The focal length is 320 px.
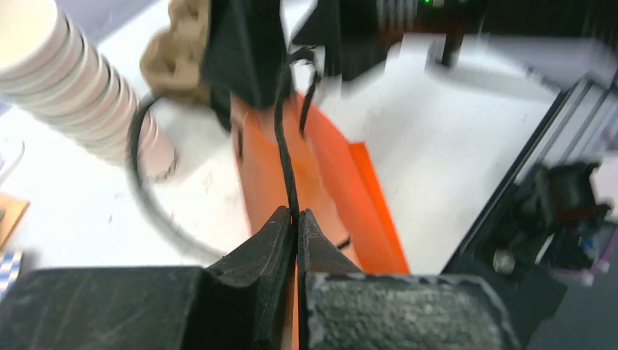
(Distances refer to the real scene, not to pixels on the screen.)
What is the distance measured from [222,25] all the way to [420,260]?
0.408 m

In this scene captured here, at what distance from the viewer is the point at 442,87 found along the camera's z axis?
0.552m

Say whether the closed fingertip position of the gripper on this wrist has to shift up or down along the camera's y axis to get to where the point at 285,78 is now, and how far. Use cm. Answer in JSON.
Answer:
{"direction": "up", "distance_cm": 6.7}

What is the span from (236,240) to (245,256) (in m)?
0.388

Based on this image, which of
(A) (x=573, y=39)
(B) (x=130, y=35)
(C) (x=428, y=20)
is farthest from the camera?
(B) (x=130, y=35)

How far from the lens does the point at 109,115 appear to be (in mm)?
311

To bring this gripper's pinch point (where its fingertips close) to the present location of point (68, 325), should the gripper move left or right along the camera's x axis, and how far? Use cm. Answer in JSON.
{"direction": "left", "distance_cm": 1.8}

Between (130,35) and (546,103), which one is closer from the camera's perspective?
(546,103)

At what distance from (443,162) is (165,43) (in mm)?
474

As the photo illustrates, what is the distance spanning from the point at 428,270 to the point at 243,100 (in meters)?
0.386

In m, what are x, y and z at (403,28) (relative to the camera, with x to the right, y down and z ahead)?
(0.044, -0.068, 0.142)

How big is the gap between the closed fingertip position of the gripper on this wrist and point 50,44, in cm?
24.2

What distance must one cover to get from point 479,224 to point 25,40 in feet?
1.821

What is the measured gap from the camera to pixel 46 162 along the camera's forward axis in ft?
1.632

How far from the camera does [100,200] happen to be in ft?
1.568

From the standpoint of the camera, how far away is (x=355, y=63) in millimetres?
165

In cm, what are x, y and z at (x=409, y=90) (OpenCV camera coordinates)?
(17.8, -15.4, 54.9)

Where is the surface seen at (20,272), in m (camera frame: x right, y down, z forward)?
(-0.390, 0.127, 0.423)

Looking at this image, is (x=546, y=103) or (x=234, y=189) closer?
(x=234, y=189)

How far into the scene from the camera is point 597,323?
16.82 inches

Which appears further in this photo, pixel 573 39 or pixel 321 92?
pixel 321 92

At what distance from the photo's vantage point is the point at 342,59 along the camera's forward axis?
15.6 cm

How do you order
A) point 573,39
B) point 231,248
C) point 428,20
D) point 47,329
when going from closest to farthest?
point 47,329 → point 573,39 → point 428,20 → point 231,248

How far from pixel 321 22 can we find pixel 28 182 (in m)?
0.560

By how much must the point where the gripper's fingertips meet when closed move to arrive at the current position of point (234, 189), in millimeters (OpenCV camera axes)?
(-107, -1, 336)

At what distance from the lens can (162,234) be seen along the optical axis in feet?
1.516

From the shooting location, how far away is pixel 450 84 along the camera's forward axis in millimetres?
554
